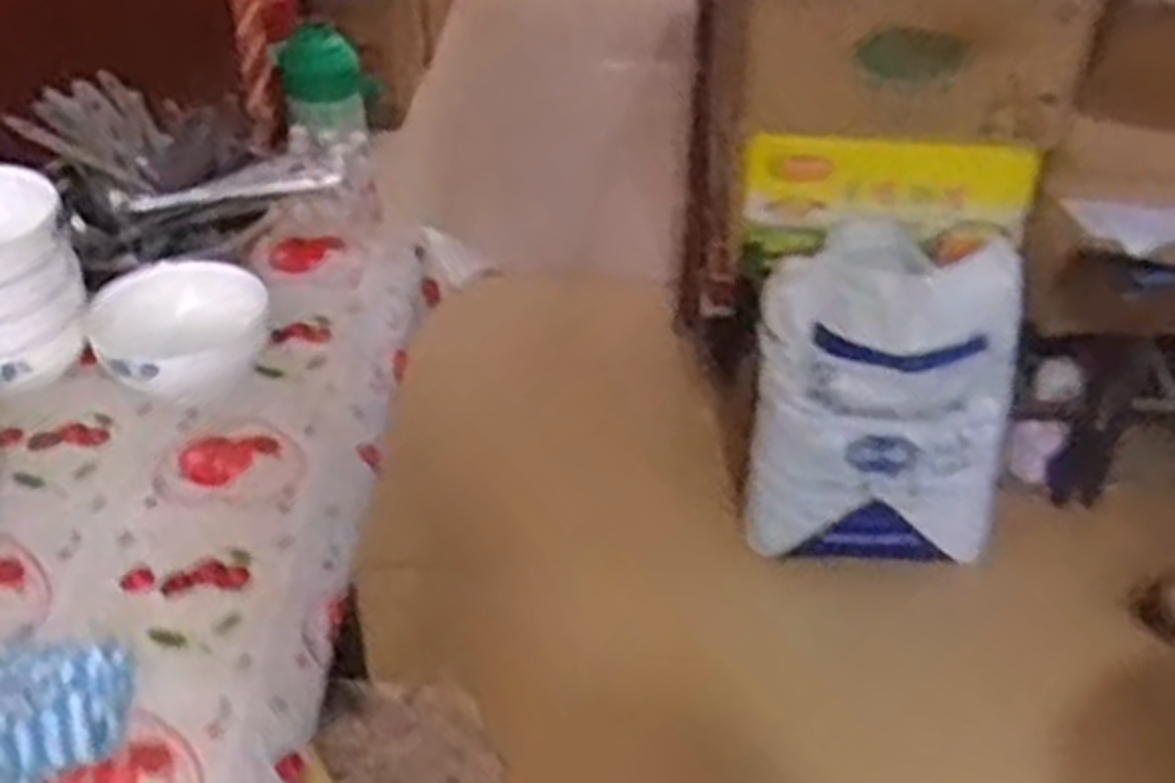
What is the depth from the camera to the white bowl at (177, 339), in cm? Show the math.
Edges: (84, 331), (268, 331)
Physical size across the line of sight ≈ 16.1 cm
Size in the image = 268 − 84 = 184 px
Focal length ≈ 1330 px
Distance = focal length × physical size ÷ size in the image = 1330 × 16.1 ÷ 184 = 116.4 cm
